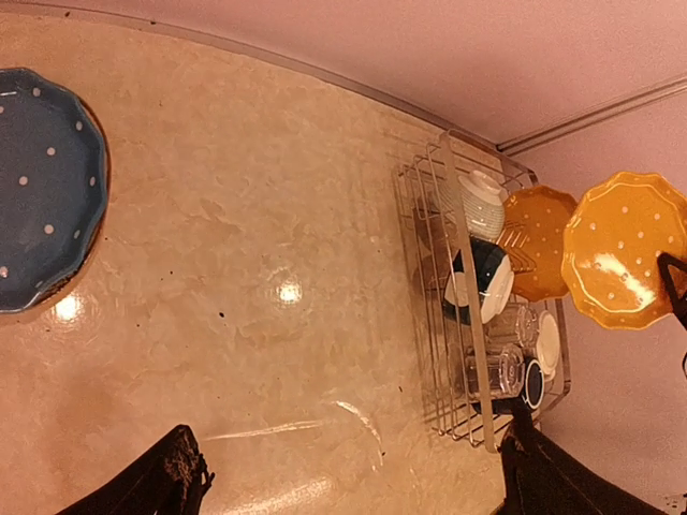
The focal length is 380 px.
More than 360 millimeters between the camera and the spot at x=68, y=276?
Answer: no
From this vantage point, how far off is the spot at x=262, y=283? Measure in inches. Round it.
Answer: ~14 inches
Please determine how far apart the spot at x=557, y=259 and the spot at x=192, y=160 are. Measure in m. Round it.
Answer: ~0.56 meters
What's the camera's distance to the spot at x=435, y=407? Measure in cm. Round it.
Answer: ~48 centimeters
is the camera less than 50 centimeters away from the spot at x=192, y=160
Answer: yes
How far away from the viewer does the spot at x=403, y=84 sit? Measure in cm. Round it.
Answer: ~56 centimeters
